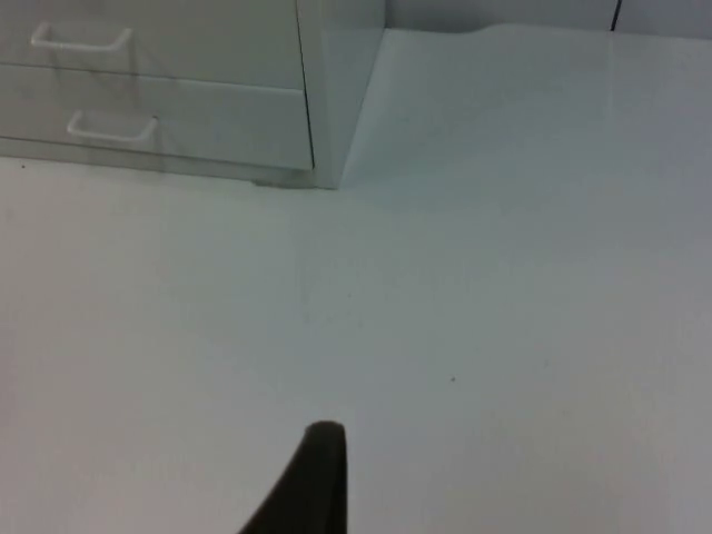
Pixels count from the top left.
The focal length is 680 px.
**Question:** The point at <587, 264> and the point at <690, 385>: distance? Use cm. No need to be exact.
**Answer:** The distance is about 11 cm.

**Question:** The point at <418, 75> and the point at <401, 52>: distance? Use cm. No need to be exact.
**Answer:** The distance is about 4 cm.

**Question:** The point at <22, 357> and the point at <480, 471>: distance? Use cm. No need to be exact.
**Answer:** The distance is about 31 cm.

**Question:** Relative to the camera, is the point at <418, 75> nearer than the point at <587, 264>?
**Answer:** no

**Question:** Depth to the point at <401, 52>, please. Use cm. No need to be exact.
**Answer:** Its depth is about 68 cm.

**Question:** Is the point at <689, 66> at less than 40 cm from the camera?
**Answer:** no

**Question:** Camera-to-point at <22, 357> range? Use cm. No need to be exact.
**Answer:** Close to 46 cm.

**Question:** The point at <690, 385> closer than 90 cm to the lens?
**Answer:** yes

